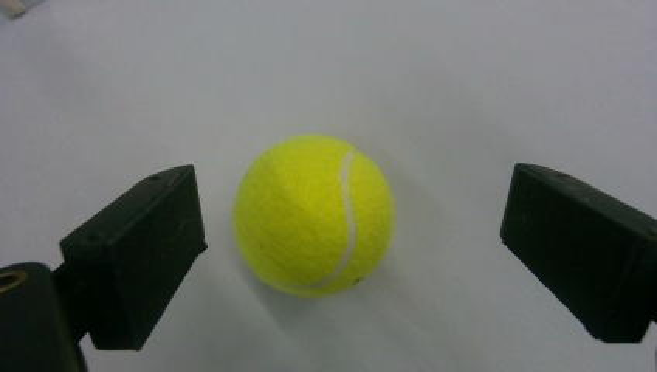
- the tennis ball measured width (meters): 0.06
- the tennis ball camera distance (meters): 0.11
